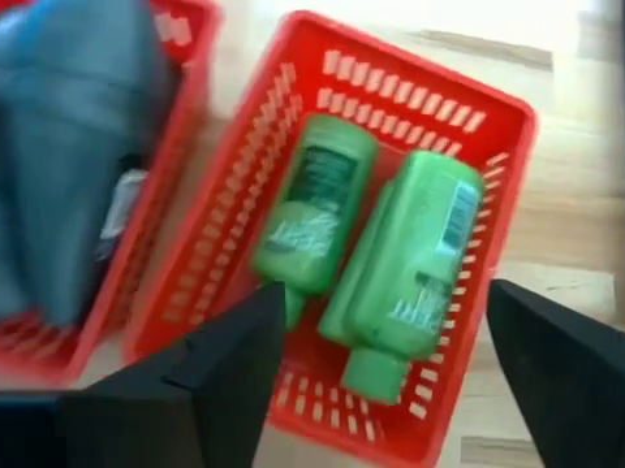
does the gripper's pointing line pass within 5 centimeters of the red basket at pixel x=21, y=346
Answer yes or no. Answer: no
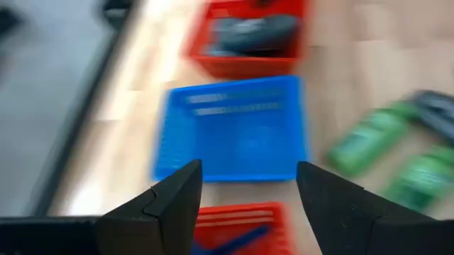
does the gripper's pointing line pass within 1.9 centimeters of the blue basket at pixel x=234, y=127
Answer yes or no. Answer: no
